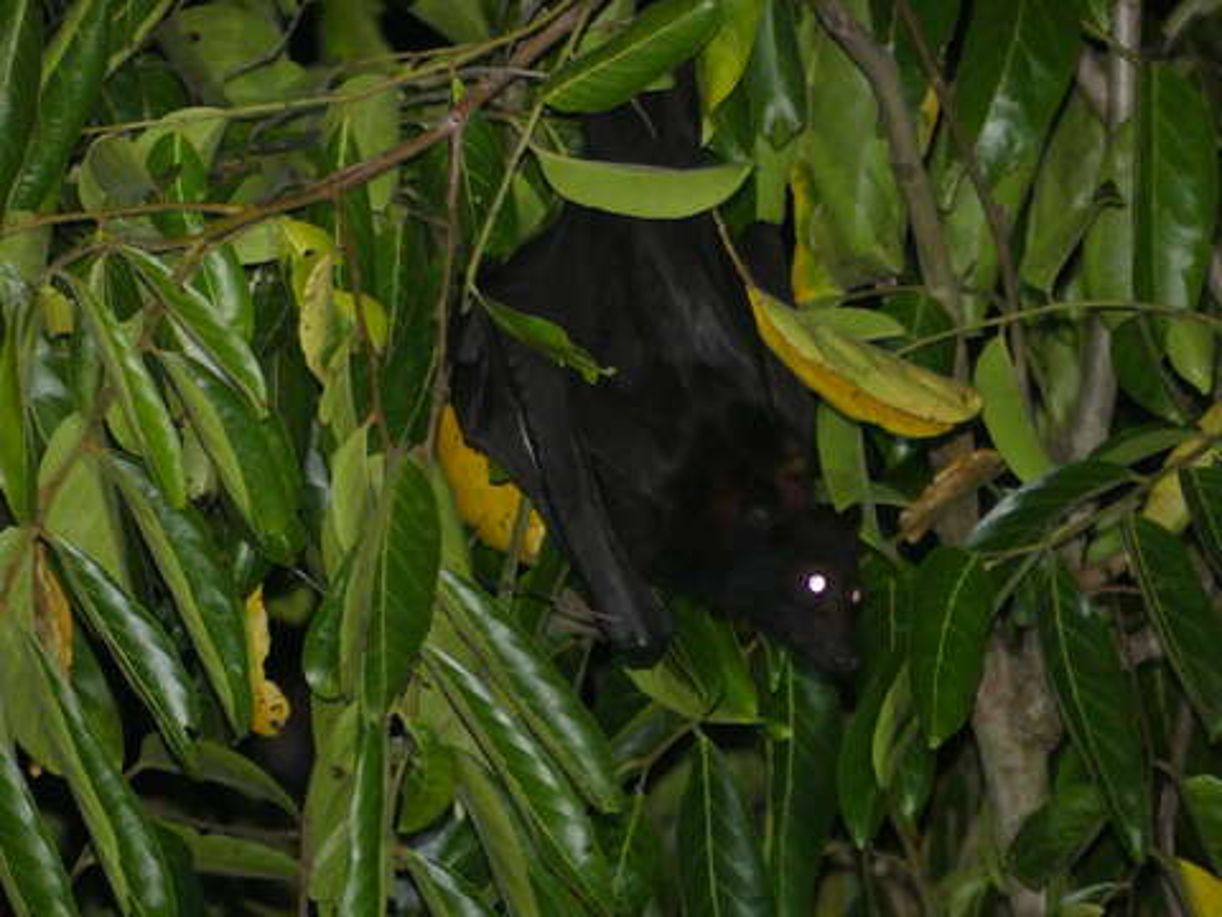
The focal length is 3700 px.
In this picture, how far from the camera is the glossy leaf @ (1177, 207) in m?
1.54 m.

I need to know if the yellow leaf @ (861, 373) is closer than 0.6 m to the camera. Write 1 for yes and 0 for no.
0

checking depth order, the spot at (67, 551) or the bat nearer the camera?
The spot at (67, 551).

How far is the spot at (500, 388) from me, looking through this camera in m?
1.56 m.

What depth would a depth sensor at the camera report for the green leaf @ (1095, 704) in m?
1.55 m.

